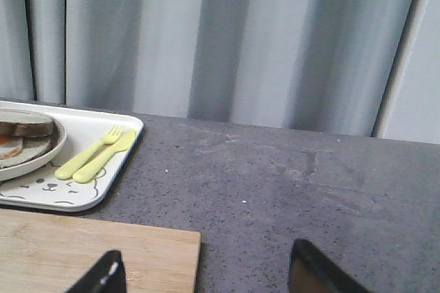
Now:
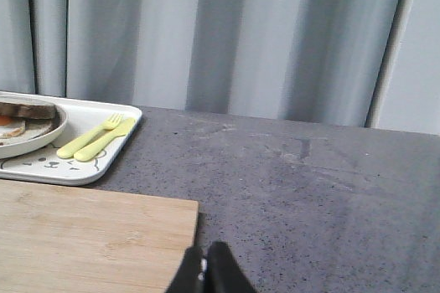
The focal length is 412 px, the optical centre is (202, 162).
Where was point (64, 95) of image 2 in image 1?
[64, 102]
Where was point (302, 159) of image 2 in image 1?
[307, 176]
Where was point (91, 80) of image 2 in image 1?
[91, 86]
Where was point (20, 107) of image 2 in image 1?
[17, 126]
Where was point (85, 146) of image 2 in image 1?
[85, 164]
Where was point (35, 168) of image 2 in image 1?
[33, 192]
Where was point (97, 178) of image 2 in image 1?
[96, 204]
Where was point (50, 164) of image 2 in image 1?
[48, 186]
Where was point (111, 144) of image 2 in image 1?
[111, 161]
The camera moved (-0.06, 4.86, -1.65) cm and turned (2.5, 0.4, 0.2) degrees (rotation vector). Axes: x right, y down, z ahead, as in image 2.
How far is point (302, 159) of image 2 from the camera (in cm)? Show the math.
In image 1: (307, 176)
Lens distortion: small
Without the rotation = (307, 176) rotated by (-2.5, -0.4, -0.2) degrees = (304, 194)
Shift in y = 194 − 159 = 35 px
Pixels from centre = 194 − 162 = 32 px
Depth = (focal length × move down − pixels from centre × move ahead) / shift = (412 × 4.86 − 32 × (-1.65)) / 35 = (2002.32 − (-52.8)) / 35 = 2055.12 / 35 = 58.7 cm
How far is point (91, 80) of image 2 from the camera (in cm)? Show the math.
In image 1: (91, 86)
Lens distortion: small
Without the rotation = (91, 86) rotated by (-2.5, -0.4, -0.2) degrees = (88, 105)
Shift in y = 105 − 80 = 25 px
Pixels from centre = 105 − 162 = -57 px
Depth = (focal length × move down − pixels from centre × move ahead) / shift = (412 × 4.86 − (-57) × (-1.65)) / 25 = (2002.32 − 94.05) / 25 = 1908.27 / 25 = 76.3 cm
